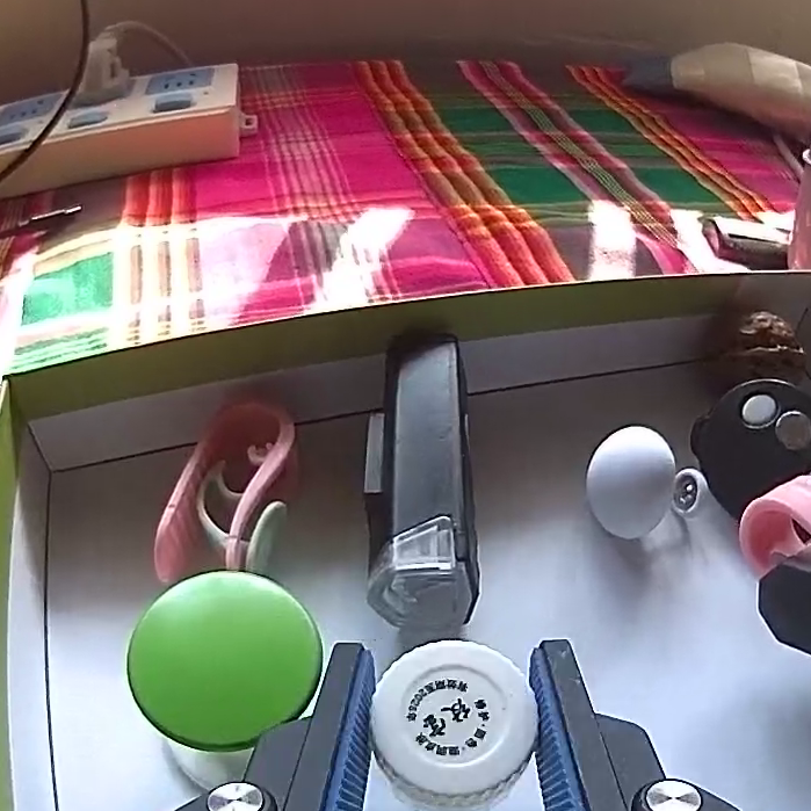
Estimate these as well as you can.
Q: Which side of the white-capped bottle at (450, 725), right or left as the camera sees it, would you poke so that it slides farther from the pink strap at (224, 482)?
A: left
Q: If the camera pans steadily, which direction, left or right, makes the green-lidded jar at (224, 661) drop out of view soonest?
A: right
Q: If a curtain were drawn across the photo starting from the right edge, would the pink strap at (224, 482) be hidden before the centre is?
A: no
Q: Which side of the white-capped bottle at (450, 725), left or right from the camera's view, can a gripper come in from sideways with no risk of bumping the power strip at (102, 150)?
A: right
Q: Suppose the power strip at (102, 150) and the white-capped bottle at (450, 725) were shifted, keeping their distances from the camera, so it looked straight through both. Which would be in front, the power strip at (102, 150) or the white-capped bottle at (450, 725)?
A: the white-capped bottle
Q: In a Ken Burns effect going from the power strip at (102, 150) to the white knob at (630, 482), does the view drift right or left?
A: right
